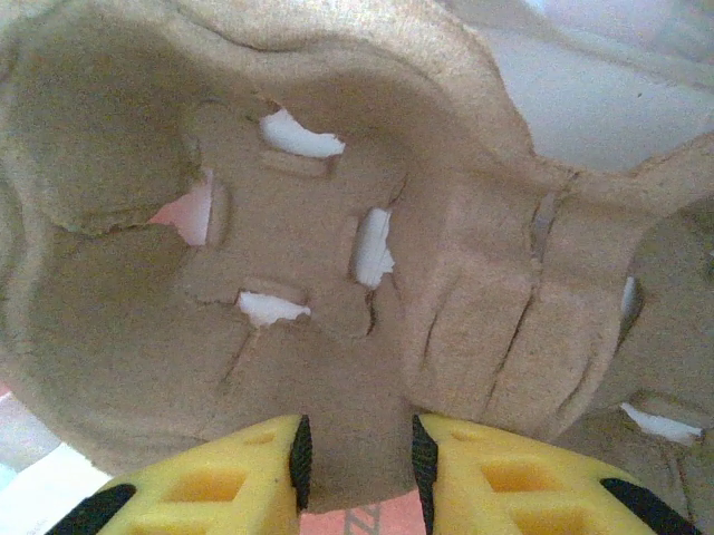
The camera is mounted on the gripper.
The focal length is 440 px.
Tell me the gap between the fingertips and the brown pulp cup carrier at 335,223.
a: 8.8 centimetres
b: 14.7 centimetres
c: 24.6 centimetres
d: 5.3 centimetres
d
